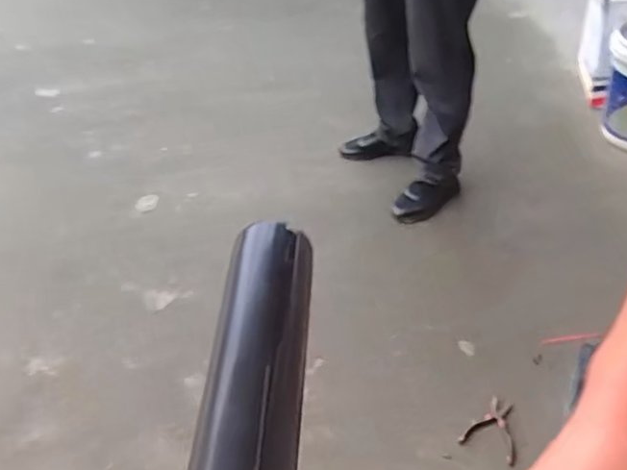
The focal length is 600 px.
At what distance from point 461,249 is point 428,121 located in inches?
14.08

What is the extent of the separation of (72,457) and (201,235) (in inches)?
26.53

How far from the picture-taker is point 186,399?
1.407 meters

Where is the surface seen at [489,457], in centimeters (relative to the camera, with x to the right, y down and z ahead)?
(35.2, 44.3, 122.5)

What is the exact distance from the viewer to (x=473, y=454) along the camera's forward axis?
48.51 inches

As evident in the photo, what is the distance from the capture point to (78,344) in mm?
1443

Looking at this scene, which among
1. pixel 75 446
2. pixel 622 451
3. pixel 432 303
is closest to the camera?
pixel 622 451

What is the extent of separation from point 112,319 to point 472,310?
0.880 metres

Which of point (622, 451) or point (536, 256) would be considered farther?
point (536, 256)

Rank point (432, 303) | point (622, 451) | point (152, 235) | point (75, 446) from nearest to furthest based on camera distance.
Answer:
point (622, 451)
point (75, 446)
point (432, 303)
point (152, 235)

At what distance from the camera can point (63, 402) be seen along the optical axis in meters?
1.344

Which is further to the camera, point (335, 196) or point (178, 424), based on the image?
point (335, 196)

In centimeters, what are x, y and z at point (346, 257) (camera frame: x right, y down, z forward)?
(9.1, 5.8, 164.0)

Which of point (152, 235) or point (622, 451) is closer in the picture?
point (622, 451)

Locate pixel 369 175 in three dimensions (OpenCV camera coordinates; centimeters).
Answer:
(17.2, -18.2, 182.5)

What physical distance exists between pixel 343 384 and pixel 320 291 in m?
0.267

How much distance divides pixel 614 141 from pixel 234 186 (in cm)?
114.6

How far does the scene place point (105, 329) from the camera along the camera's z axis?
4.867 ft

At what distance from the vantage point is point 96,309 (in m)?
1.509

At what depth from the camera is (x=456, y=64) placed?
1.405 m

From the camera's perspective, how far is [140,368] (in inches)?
56.93

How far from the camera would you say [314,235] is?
5.574 feet

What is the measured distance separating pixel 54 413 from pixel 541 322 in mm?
1100
